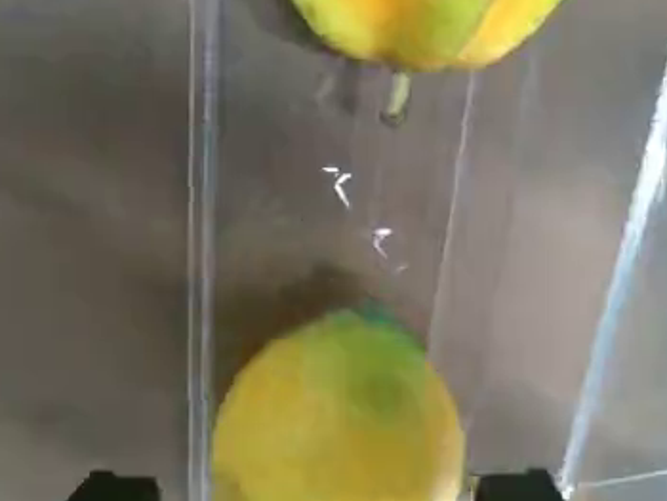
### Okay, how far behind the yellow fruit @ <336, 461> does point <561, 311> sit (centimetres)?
approximately 8.2 cm

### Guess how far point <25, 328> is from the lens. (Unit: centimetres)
approximately 19.2 cm

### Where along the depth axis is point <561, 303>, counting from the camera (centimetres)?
approximately 23.8 cm

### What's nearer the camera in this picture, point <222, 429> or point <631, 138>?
point <222, 429>

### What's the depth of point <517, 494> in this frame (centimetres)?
approximately 12.0 cm

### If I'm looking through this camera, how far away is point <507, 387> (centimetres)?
approximately 24.7 cm

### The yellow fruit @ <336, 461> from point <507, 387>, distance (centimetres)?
approximately 10.6 cm

